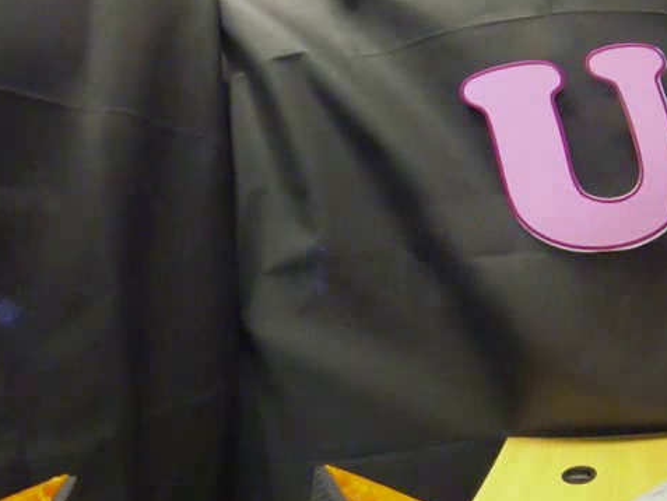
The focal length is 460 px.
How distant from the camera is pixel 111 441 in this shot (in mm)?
346

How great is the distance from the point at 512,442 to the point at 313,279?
1.440 ft

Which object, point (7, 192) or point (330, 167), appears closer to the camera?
point (7, 192)

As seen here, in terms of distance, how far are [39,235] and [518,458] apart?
27.14 inches

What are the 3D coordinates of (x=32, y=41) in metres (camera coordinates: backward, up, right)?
(-0.320, 0.245, -0.269)

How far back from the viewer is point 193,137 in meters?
0.55

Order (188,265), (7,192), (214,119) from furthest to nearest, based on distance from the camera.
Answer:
(214,119) > (188,265) > (7,192)

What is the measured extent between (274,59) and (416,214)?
0.35m

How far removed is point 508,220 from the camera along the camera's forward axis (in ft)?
1.99

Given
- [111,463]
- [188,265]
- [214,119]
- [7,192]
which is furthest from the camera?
[214,119]

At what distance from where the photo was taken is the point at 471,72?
595mm

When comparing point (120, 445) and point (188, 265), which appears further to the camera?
point (188, 265)

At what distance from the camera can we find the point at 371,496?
121 mm

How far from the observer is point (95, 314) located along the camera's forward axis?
356 millimetres

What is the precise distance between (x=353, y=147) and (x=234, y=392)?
1.442 feet

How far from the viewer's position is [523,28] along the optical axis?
550mm

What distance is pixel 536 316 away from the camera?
0.61 meters

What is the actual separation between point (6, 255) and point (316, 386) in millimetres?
496

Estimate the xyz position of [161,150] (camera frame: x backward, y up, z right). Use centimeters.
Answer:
(-48.3, 13.6, -19.4)

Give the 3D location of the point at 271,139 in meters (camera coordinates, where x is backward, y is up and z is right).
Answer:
(-0.684, 0.199, -0.089)

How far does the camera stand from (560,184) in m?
0.57

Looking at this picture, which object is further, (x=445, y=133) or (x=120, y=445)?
(x=445, y=133)

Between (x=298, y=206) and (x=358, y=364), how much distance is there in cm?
28.4
